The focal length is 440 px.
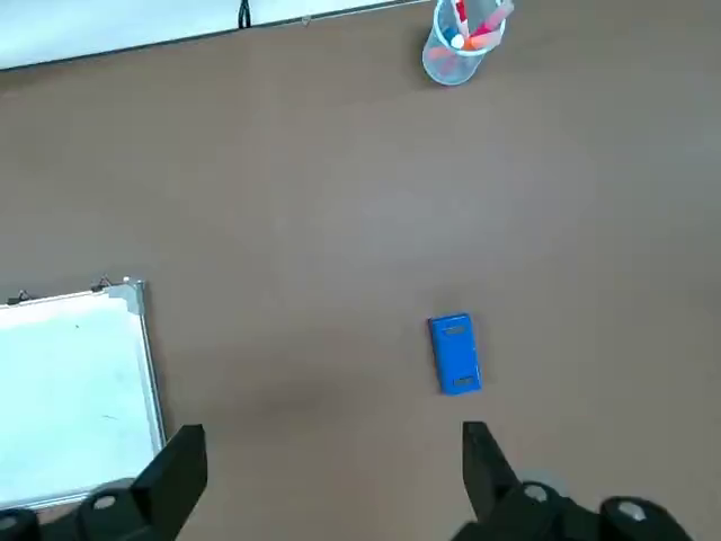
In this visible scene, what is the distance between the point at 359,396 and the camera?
63.3 cm

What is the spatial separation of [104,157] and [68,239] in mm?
129

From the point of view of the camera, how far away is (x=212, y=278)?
0.63 meters

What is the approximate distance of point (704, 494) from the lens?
642 millimetres

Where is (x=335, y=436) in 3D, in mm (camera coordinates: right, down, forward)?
(-39, 239, 633)

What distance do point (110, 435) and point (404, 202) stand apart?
1.774 ft

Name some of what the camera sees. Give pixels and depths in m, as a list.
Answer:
- eraser (455,353): 0.602 m

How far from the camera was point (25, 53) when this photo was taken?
615 millimetres

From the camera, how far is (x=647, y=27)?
629 mm

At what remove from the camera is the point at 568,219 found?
2.075ft

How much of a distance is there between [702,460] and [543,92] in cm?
59.0

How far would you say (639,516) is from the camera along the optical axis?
8.6 cm

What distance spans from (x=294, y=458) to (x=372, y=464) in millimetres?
114

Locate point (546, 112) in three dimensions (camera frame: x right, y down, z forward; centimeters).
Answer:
(26.8, -23.3, 62.9)

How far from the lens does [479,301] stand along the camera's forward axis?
633mm
